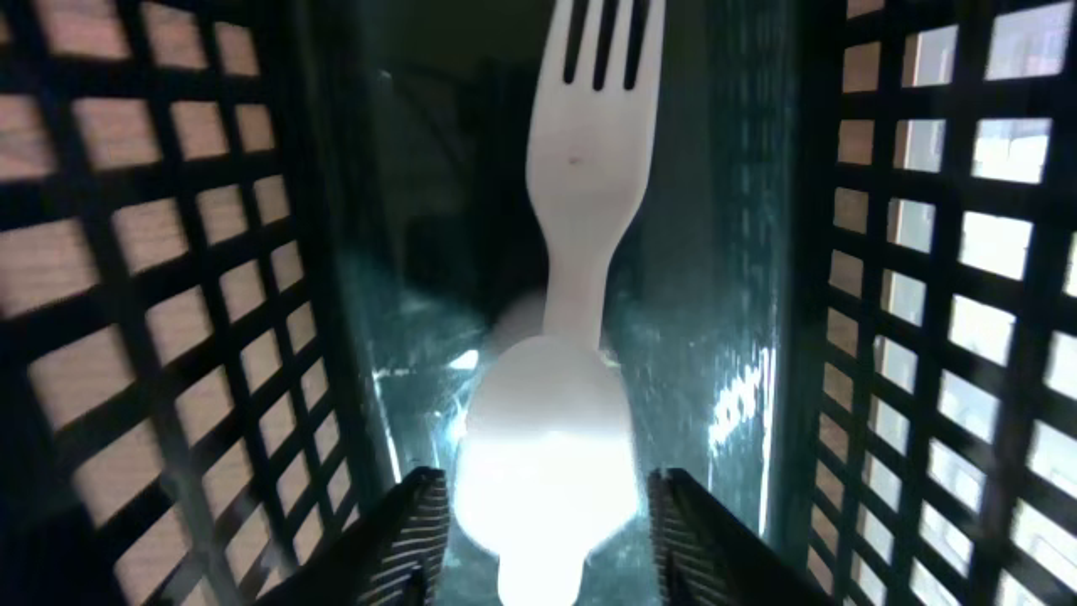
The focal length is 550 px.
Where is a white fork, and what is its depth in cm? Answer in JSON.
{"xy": [593, 125], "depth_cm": 11.1}
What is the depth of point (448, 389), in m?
0.132
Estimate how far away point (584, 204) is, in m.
0.115
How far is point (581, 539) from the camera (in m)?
0.098
